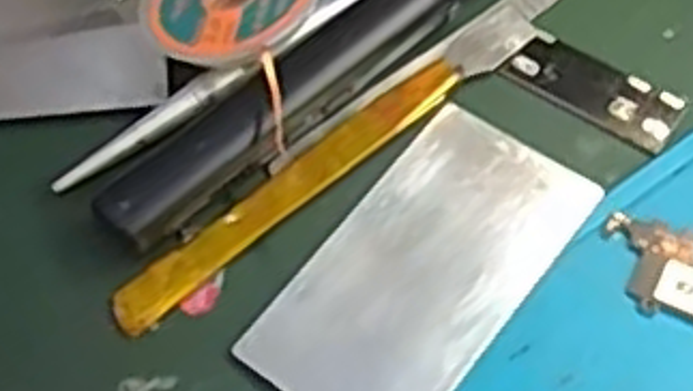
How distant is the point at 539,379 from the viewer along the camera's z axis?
25.9 cm

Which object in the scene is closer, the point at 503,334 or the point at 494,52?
the point at 503,334

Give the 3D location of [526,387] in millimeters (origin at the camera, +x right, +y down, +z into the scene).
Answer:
(38, 41, 258)

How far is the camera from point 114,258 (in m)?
0.282

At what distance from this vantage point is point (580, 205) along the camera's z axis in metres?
0.276

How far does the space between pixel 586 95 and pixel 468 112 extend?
29mm

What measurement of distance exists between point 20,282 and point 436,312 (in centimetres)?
9.7

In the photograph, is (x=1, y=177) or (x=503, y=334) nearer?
(x=503, y=334)

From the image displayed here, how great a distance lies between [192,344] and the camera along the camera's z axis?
274 millimetres

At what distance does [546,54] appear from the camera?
29.8 centimetres

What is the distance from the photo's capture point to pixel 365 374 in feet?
0.858

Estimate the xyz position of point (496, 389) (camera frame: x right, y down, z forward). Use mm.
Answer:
(32, 41, 258)

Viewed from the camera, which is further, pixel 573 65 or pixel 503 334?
pixel 573 65

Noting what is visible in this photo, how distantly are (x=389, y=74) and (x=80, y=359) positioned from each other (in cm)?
9.9

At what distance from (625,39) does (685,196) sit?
0.046 m

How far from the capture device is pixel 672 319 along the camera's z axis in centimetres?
26.2

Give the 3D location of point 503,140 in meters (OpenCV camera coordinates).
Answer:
(0.037, -0.013, 0.288)

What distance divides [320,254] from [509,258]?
4.3 cm

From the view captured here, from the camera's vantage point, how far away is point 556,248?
27.2 cm

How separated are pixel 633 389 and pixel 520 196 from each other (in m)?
0.051

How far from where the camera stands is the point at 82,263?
283 mm
